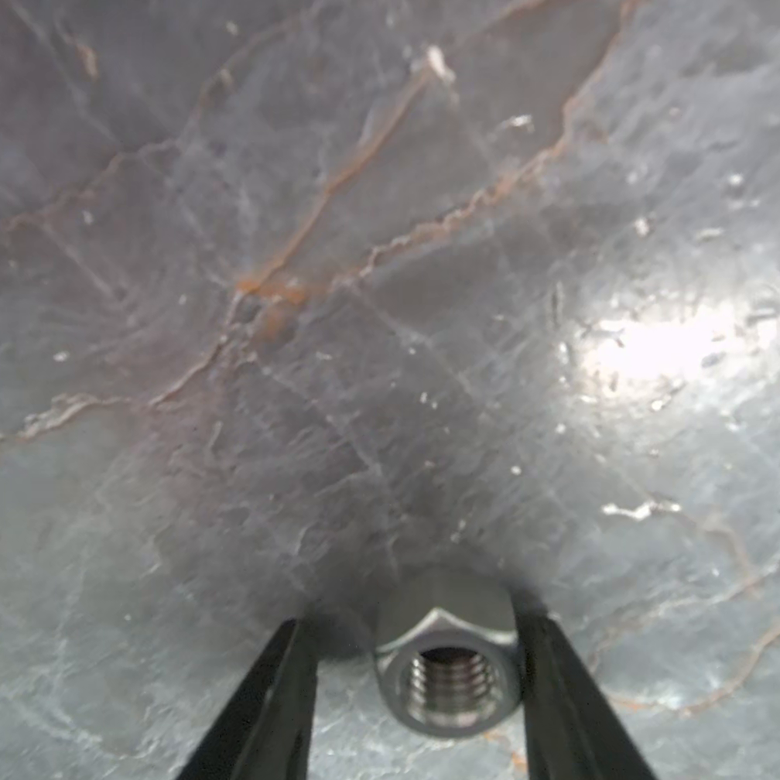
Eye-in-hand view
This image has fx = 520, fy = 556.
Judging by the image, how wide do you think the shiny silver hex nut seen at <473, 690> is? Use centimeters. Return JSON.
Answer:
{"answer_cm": 2.3}
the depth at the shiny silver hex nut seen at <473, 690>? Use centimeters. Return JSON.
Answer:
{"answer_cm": 8.9}
